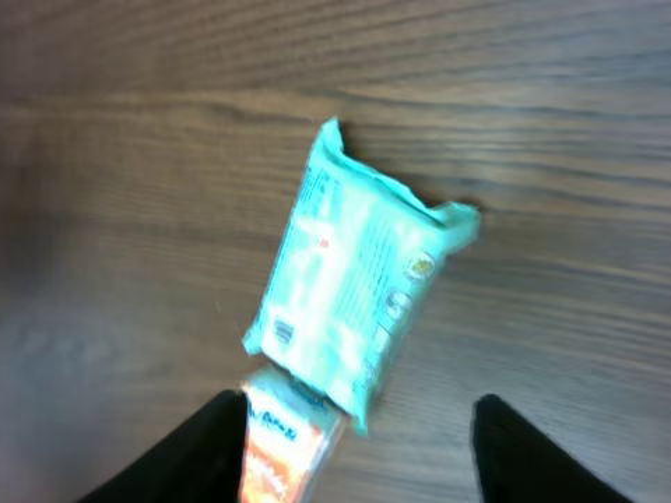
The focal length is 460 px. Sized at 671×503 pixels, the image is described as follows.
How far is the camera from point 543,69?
0.169m

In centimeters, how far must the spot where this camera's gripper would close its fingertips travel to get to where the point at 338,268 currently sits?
10.6

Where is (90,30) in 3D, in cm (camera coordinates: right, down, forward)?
(-14.0, -12.7, 26.7)

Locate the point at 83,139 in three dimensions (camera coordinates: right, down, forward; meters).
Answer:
(-0.154, -0.069, 0.287)

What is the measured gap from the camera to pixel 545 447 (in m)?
0.066

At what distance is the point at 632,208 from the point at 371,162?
10.8 centimetres

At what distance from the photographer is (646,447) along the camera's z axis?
0.179 meters

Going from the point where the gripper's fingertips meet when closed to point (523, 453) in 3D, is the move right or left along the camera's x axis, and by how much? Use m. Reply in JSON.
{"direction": "right", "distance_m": 0.022}

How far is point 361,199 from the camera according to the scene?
182mm

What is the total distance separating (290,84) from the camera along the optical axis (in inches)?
8.57

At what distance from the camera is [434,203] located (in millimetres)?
198

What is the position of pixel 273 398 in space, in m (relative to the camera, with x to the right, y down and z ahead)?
(-0.031, 0.075, 0.233)

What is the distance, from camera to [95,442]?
345mm

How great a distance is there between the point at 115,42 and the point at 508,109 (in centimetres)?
21.8

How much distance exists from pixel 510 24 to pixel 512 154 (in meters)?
0.050

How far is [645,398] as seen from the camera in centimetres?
17.5

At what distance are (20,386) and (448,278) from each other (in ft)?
1.176

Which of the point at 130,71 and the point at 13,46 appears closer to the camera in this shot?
the point at 130,71

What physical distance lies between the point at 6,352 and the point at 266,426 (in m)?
0.265

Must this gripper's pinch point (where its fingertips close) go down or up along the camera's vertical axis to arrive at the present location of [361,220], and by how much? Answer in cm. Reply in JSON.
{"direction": "up", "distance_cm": 4.7}

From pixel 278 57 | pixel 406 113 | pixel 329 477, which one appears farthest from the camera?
pixel 329 477

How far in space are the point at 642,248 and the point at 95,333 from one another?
0.325 meters

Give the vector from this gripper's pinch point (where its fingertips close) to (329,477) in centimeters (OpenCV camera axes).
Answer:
(-0.9, 9.2, 16.0)

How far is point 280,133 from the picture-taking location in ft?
0.739

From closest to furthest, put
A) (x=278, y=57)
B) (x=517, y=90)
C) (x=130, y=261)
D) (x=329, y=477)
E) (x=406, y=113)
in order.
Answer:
(x=517, y=90) < (x=406, y=113) < (x=278, y=57) < (x=329, y=477) < (x=130, y=261)

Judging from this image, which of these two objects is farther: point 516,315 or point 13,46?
point 13,46

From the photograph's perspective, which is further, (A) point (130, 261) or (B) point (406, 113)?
(A) point (130, 261)
